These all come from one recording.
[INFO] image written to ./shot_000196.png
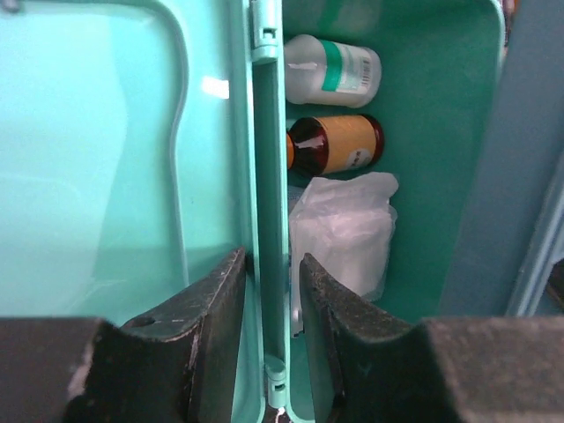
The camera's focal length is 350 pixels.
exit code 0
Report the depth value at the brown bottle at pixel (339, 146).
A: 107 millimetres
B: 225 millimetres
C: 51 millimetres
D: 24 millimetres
B

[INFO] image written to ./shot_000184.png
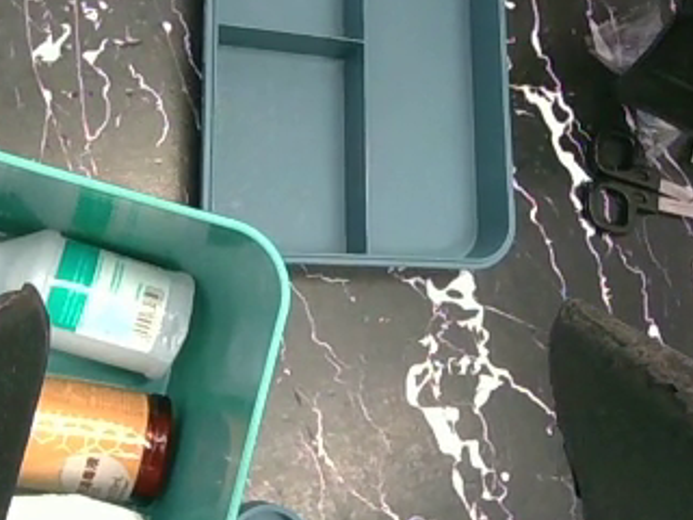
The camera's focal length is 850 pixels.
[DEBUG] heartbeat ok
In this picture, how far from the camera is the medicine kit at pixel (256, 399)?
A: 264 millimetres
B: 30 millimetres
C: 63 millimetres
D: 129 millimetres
A

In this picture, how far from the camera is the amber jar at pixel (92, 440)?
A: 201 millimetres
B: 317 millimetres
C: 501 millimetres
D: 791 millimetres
B

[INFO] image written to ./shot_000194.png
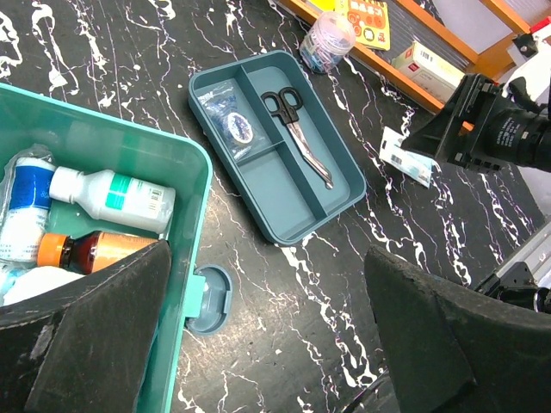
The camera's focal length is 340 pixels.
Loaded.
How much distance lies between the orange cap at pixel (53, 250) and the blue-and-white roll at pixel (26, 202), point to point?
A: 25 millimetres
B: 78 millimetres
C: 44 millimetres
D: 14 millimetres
C

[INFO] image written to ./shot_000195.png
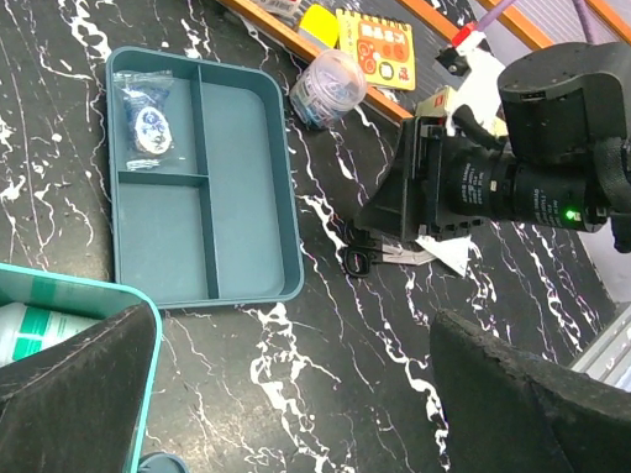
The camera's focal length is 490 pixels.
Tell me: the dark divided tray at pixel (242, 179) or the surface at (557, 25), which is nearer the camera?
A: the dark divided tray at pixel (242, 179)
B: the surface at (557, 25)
A

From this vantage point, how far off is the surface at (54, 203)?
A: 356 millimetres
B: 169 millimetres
A

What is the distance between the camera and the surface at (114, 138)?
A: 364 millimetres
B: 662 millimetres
A

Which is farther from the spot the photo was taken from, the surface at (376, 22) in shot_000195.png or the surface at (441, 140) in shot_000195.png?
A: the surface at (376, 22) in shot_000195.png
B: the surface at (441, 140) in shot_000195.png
A

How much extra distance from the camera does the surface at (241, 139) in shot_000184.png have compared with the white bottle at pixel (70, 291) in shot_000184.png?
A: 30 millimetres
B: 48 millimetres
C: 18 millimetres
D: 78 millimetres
D

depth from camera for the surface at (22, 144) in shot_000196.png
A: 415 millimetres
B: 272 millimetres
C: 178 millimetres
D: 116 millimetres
D

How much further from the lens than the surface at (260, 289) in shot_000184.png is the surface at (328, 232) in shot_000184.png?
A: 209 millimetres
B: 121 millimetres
B

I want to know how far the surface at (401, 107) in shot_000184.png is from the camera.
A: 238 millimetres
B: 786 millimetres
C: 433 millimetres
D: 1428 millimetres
C

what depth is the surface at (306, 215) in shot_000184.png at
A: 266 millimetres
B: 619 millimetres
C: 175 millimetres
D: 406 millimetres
D

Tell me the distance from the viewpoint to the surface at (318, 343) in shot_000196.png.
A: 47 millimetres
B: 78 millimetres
B

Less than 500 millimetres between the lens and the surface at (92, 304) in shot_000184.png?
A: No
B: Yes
B

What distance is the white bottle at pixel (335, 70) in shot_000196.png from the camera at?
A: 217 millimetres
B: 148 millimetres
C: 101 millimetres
A

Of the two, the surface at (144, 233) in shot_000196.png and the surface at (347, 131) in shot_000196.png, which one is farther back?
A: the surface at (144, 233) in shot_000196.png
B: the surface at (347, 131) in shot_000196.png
B

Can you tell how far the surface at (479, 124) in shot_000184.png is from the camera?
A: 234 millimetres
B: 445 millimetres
B

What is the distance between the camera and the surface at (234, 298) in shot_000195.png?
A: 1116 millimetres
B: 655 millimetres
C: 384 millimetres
C

